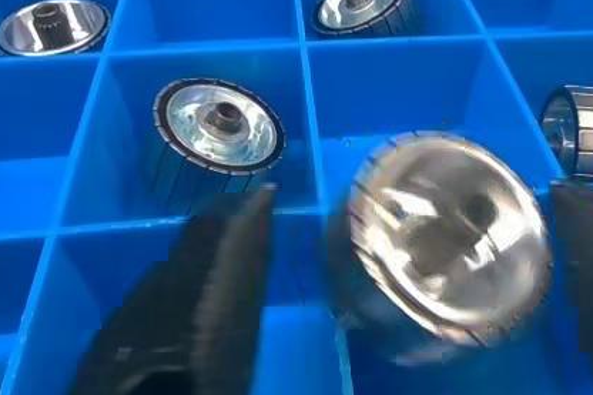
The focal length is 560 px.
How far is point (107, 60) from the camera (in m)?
0.144
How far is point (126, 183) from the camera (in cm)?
14.9
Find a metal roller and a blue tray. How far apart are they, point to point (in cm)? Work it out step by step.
Metal roller: at (218, 140), depth ≈ 15.0 cm
Blue tray: at (3, 200), depth ≈ 15.3 cm
Offset across the image ≈ 6.2 cm
Depth offset = 15.3 - 15.0 = 0.3 cm
Distance = √(offset across the image² + depth offset²) = √(6.2² + 0.3²) = 6.2 cm
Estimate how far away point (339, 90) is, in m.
0.169
